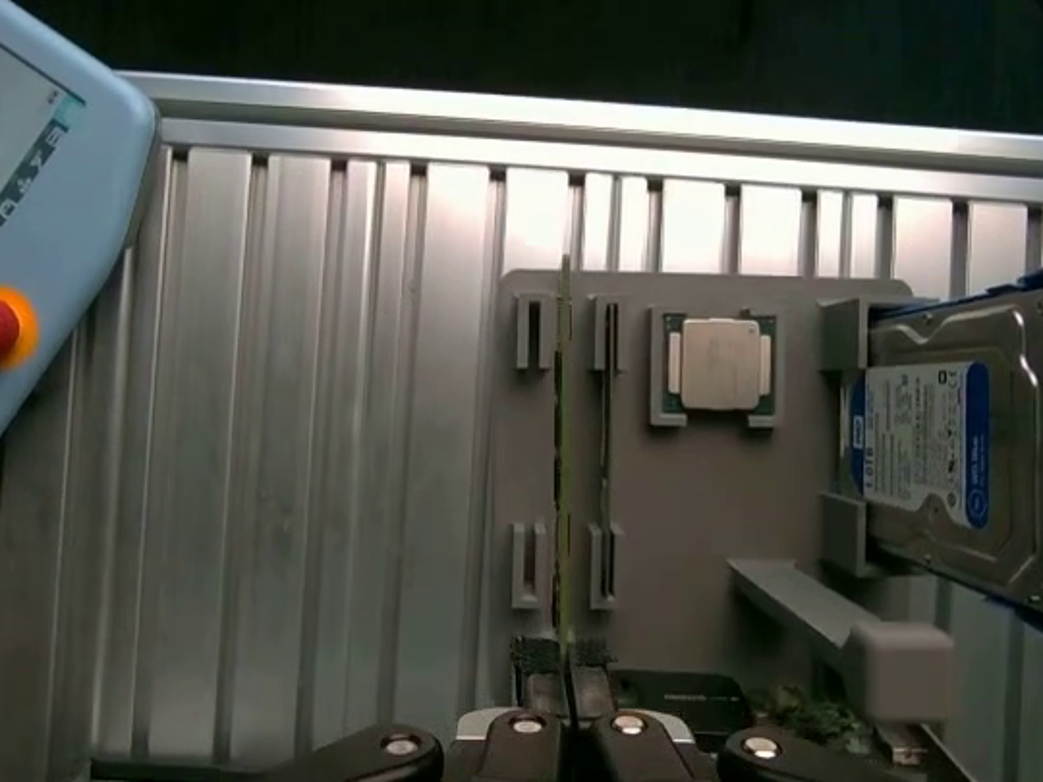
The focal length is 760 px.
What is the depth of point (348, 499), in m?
0.374
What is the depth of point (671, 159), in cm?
38.6
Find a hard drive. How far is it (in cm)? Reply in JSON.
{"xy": [978, 454], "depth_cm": 26.5}
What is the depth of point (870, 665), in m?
0.238
